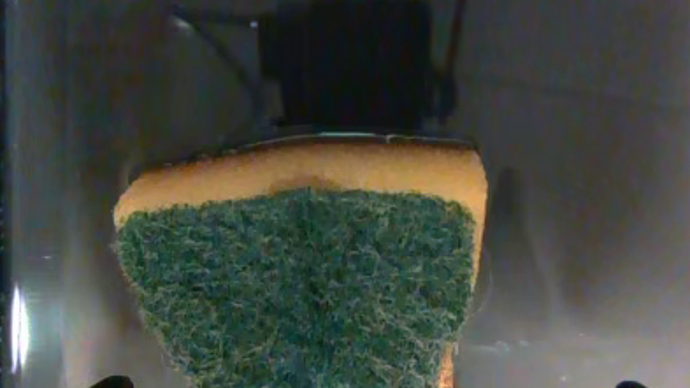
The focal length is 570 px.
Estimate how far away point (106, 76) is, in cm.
9.7
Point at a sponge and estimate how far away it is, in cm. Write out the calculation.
Position in the image: (295, 244)
Endpoints: (151, 331), (457, 331)
Apparent size = 457 - 151 = 306 px
Real size ≈ 4.3 cm
Distance from the camera = focal length × real size / apparent size = 570 × 4.3 / 306 = 8.0 cm
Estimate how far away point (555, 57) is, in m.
0.101
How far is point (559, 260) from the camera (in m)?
0.111
